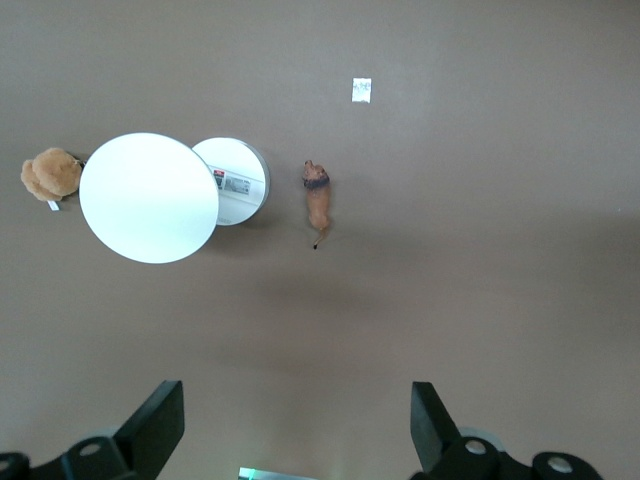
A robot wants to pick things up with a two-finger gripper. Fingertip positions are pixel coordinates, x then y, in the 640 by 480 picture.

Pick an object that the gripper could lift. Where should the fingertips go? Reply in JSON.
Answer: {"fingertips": [[288, 186], [345, 190]]}

